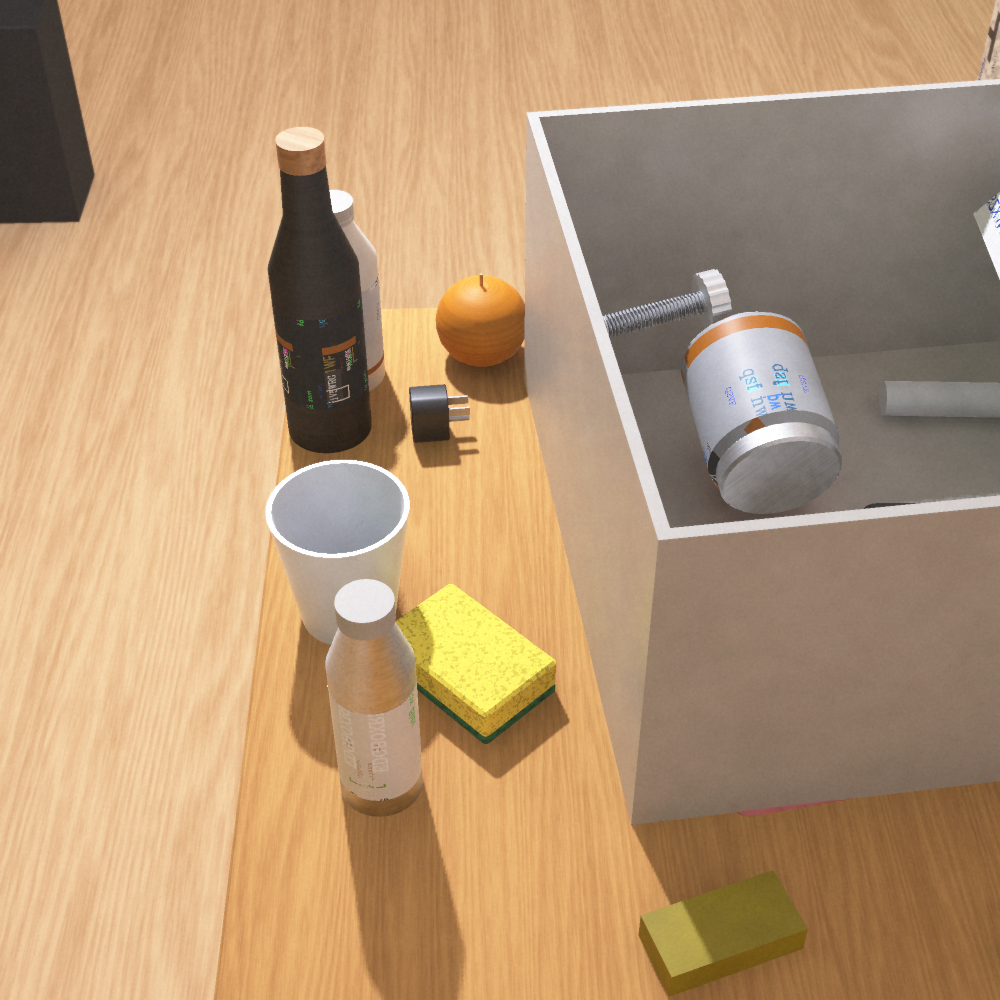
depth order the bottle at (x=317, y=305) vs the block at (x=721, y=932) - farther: the bottle
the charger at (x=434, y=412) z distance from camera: 103.9 centimeters
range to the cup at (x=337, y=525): 93.6 centimeters
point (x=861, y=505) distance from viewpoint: 100.9 centimeters
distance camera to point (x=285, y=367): 101.7 centimeters
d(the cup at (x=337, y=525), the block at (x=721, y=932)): 34.6 centimeters
